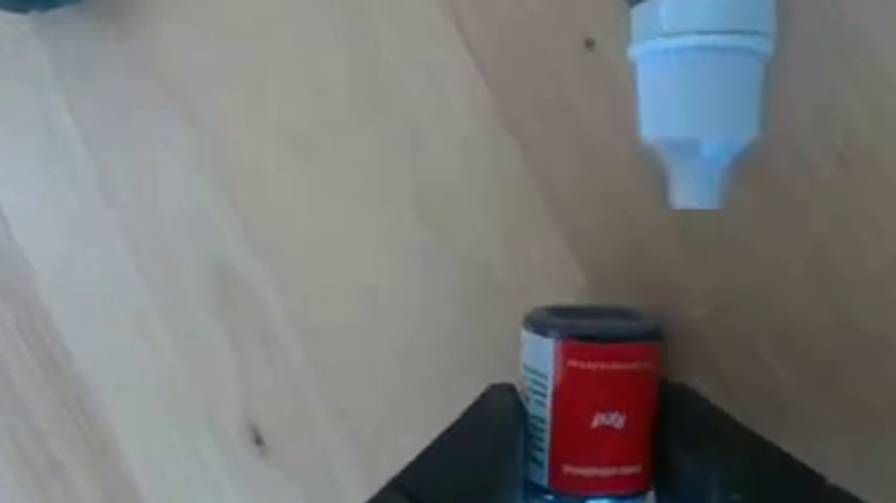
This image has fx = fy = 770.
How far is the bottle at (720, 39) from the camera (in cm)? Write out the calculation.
Real size: about 1.6 cm
Edges: (631, 39), (774, 39)
Apparent size = 774 - 631 = 143 px
Depth = focal length * real size / apparent size = 770 * 1.6 / 143 = 8.6 cm
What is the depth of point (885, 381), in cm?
9.8
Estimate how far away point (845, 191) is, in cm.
9.7
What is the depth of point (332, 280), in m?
0.121
